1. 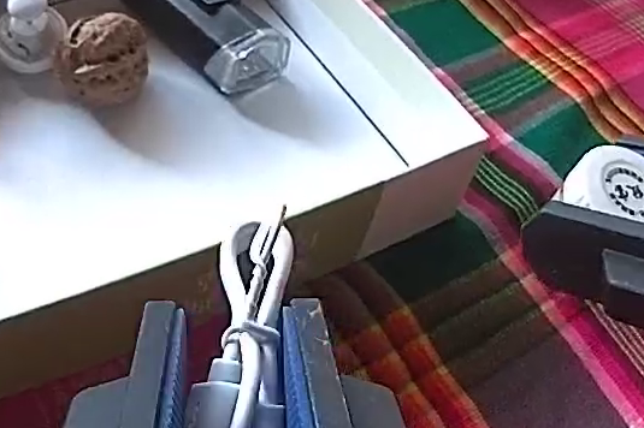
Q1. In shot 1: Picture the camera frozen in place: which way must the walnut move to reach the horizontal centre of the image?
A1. Right

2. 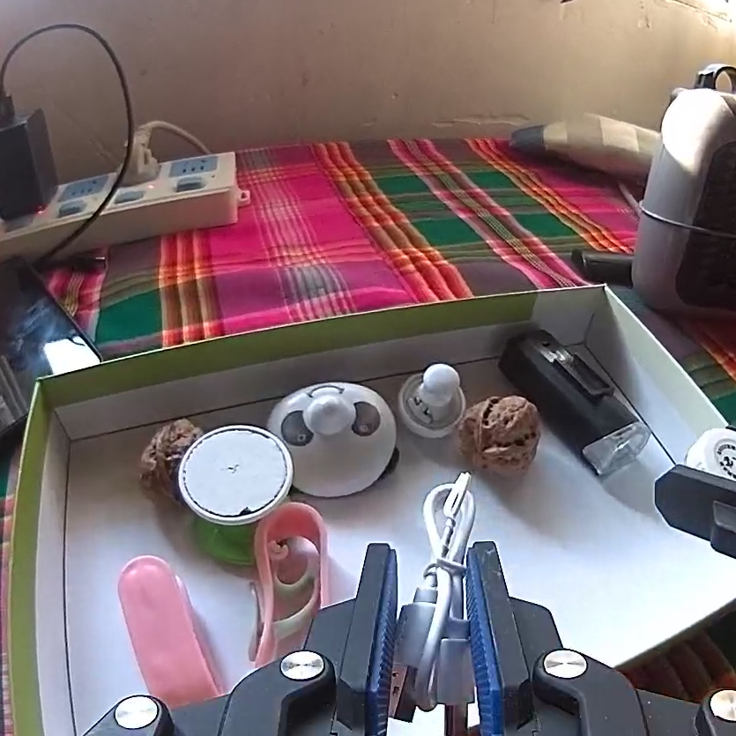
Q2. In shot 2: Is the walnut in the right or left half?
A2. Right

